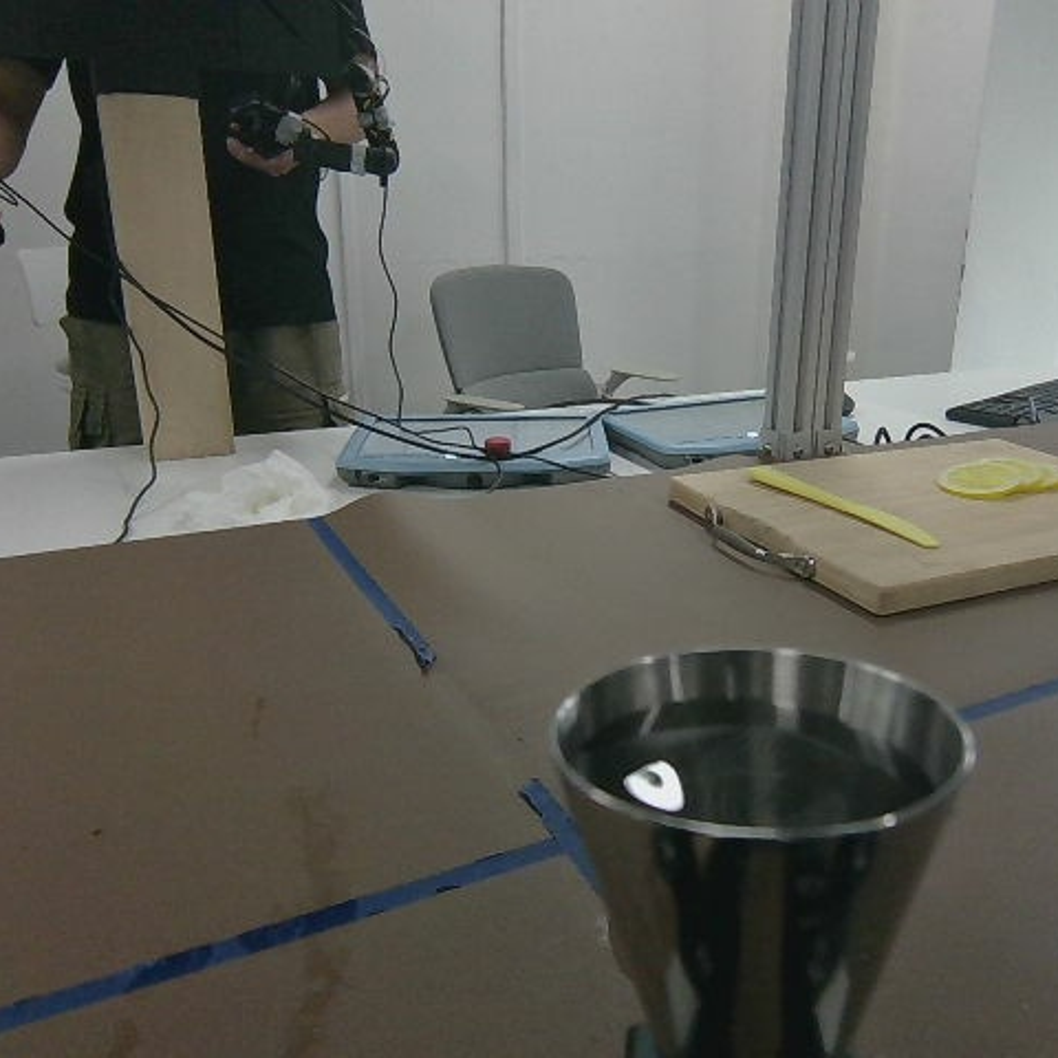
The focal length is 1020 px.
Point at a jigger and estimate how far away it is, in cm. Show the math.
Pixel: (750, 909)
Edge pixels: (589, 854), (926, 854)
Apparent size = 926 - 589 = 337 px
Real size ≈ 5.6 cm
Distance from the camera = focal length · real size / apparent size = 1020 · 5.6 / 337 = 16.9 cm
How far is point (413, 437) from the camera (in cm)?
120.6
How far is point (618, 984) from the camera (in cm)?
29.9
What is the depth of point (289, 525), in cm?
67.4
